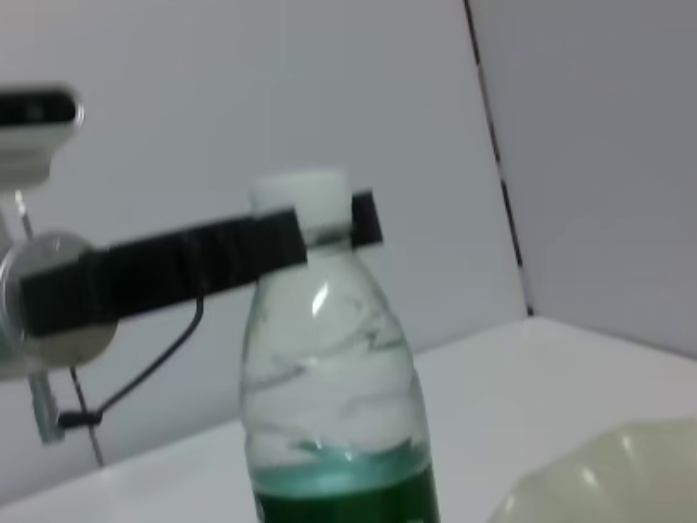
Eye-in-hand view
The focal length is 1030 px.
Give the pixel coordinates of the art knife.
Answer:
not in view
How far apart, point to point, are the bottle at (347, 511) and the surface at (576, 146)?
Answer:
569 millimeters
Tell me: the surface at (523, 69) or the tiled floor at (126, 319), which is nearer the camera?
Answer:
can't see any tiled floor
